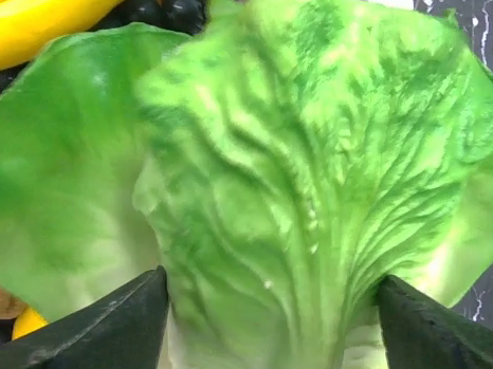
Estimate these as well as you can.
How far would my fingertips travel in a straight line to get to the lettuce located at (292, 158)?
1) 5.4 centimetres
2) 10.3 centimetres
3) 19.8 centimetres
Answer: 1
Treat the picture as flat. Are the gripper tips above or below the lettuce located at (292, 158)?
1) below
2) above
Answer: 1
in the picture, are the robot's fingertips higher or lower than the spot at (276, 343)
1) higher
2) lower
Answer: 1
